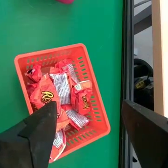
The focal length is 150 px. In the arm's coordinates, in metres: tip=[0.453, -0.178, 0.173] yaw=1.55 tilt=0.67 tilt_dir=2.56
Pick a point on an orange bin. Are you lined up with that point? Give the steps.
Orange bin: pixel (95, 105)
Spot straight below the gripper: (41, 111)
Error right in the picture ≈ 0.081 m
Error up in the picture ≈ 0.010 m
Picture right, in the arm's axes = (cos(yaw), sin(yaw)) = (cos(1.55), sin(1.55)) = (0.021, 1.000)
Picture up, in the arm's axes = (-sin(yaw), cos(yaw)) = (-1.000, 0.021)
Move = error right * picture right + error up * picture up = 0.081 * (0.021, 1.000) + 0.010 * (-1.000, 0.021) = (-0.008, 0.081) m
Target = tip + move = (0.453, -0.178) + (-0.008, 0.081) = (0.445, -0.097) m
Length of the move = sqrt((-0.008)^2 + 0.081^2) = 0.081 m
Lined up (within 0.02 m)? 0.081 >= 0.02, so no
